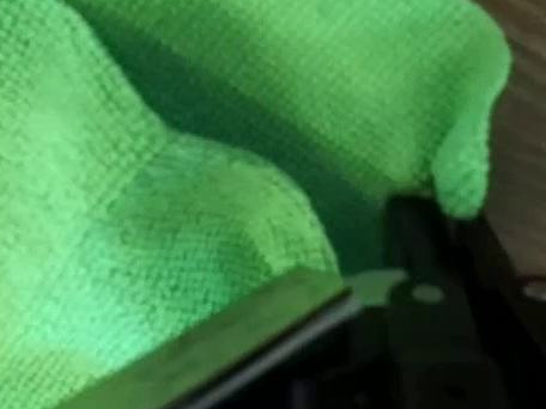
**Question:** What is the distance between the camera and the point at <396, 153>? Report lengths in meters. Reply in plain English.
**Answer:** The distance from the camera to the point at <396, 153> is 0.160 m.

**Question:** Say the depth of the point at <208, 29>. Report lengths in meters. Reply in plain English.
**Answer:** The point at <208, 29> is at a depth of 0.153 m.

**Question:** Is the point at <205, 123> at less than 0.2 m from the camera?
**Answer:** yes

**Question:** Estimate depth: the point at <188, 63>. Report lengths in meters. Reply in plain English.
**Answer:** The distance between the camera and the point at <188, 63> comes out to 0.157 m.

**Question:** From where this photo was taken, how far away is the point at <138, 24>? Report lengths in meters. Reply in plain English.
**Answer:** Looking through the camera, the point at <138, 24> is about 0.153 m away.

